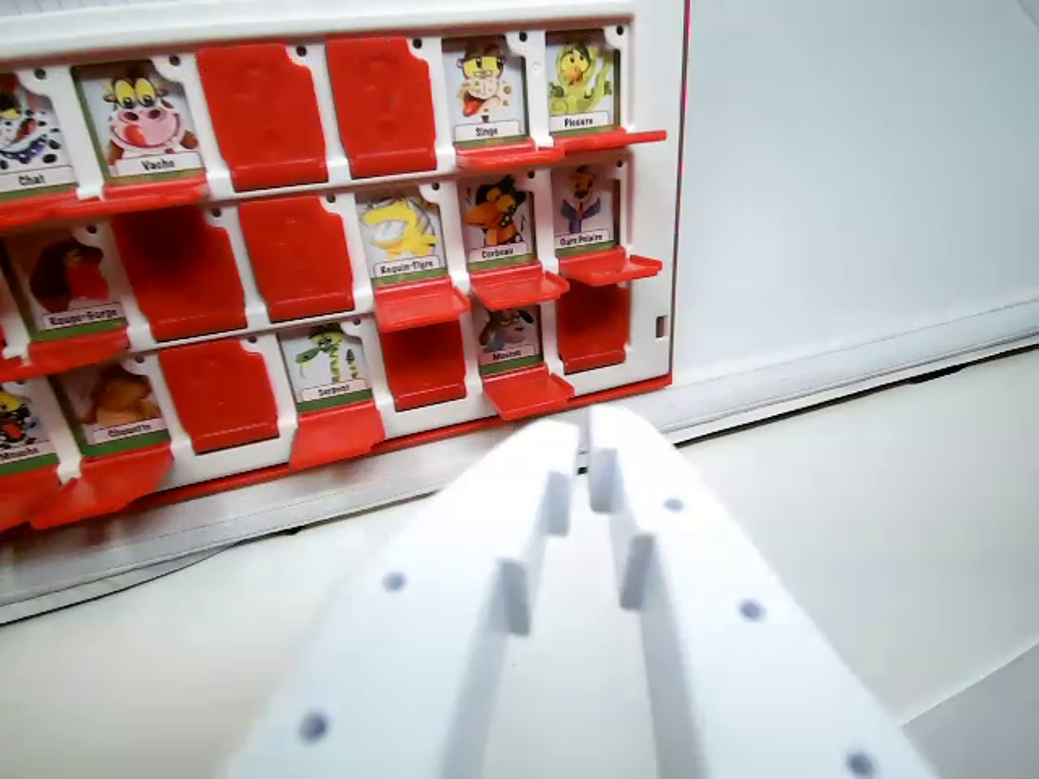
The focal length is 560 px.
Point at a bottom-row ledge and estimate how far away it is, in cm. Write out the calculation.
Pixel: (528, 391)
Endpoints: (491, 402), (567, 382)
Apparent size = sqrt((567 - 491)**2 + (402 - 382)**2) = 79 px
Actual size ~ 2.8 cm
Depth = focal length * actual size / apparent size = 560 * 2.8 / 79 = 19.8 cm
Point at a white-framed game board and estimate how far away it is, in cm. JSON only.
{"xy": [653, 81], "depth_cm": 18.4}
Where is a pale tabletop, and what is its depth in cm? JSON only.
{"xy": [885, 520], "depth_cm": 23.7}
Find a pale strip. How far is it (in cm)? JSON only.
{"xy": [844, 361], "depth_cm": 25.8}
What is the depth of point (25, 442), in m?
0.17
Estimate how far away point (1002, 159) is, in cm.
25.9
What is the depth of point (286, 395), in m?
0.19
